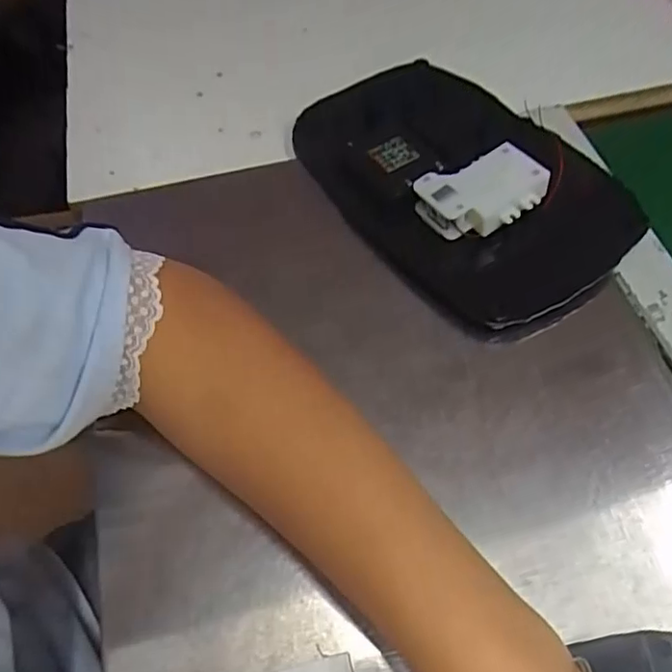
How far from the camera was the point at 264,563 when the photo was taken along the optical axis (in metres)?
0.27

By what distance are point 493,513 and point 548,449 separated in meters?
0.04

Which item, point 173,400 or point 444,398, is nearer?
point 173,400

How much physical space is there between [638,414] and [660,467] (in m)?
0.03

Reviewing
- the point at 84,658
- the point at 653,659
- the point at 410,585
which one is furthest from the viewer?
the point at 84,658

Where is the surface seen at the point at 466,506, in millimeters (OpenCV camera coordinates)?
(61, 80, 278)

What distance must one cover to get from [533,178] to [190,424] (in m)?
0.23

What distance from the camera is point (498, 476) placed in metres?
0.28

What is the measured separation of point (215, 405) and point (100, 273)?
0.07m

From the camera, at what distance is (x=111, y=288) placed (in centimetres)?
24.7

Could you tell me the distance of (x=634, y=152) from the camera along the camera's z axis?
46.5cm

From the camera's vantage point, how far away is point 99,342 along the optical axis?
0.25m

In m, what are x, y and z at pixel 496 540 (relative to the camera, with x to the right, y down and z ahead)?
(0.074, 0.094, 0.274)

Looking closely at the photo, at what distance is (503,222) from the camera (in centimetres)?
33.3

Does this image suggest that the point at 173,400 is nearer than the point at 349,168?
Yes

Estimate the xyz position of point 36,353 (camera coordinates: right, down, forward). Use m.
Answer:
(-0.113, 0.007, 0.224)

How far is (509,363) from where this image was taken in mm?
320

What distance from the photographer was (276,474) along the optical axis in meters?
0.23

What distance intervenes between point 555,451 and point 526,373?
0.04m

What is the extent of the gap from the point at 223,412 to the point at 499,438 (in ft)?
0.46

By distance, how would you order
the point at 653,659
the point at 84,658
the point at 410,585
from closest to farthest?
the point at 410,585 → the point at 653,659 → the point at 84,658

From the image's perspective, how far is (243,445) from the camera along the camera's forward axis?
23.7 cm

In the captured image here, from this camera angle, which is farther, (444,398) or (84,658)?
(84,658)
